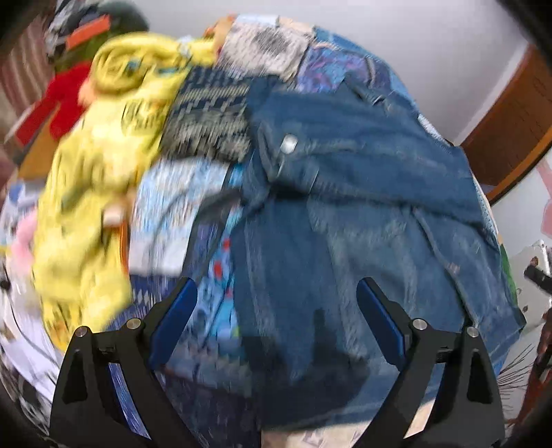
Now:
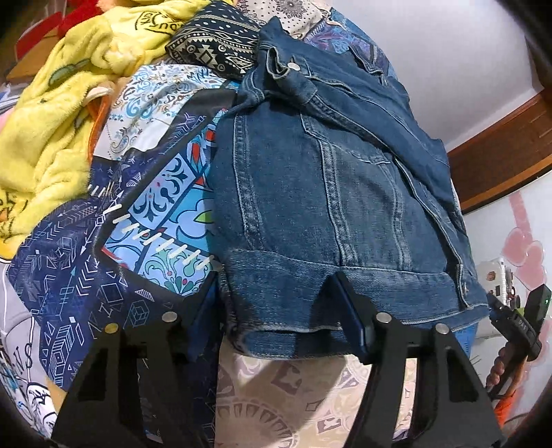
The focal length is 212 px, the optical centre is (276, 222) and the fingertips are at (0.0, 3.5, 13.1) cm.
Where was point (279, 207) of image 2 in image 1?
[295, 322]
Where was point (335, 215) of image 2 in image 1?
[346, 317]
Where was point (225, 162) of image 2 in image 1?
[243, 287]
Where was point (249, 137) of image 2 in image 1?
[261, 249]
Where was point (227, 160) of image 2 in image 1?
[245, 285]
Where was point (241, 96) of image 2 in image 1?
[245, 198]
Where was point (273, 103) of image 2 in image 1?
[278, 195]
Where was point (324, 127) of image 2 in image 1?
[333, 208]
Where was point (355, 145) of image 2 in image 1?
[366, 219]
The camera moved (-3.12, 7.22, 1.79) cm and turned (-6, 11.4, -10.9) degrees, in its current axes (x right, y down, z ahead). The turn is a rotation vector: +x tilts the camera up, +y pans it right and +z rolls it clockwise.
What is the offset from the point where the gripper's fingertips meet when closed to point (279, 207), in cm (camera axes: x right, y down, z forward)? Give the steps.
Same point in image 1: (295, 322)
Lens distortion: too large to triangulate
Estimated depth ~ 13.6 cm
Right of the camera = (x - centre x) * depth / focal length = (279 - 276) * 13.6 / 212 = 0.2 cm
Down from the camera = (y - centre y) * depth / focal length = (207 - 222) * 13.6 / 212 = -1.0 cm
Offset = (right, down, depth) - fingertips = (0.2, -1.0, 13.6) - (0.0, 3.5, 13.1) = (0.2, -4.5, 0.5) cm
Between the fingers? no
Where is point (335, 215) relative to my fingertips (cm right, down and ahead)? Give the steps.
Same point in image 1: (346, 317)
Lens distortion: too large to triangulate
Estimated depth ~ 14.3 cm
Right of the camera = (x - centre x) * depth / focal length = (335 - 276) * 14.3 / 212 = 4.0 cm
Down from the camera = (y - centre y) * depth / focal length = (215 - 222) * 14.3 / 212 = -0.5 cm
Offset = (right, down, depth) - fingertips = (4.0, -0.5, 14.3) - (0.0, 3.5, 13.1) = (4.0, -4.0, 1.2) cm
Between the fingers? no
